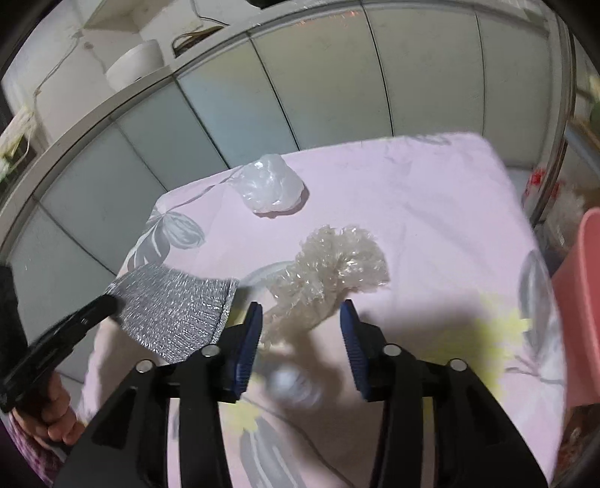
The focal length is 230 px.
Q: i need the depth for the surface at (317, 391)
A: 13.2 centimeters
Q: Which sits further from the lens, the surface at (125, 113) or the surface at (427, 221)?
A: the surface at (125, 113)
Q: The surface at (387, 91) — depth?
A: 64.2 centimeters
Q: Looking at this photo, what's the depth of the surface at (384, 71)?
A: 57.8 centimeters
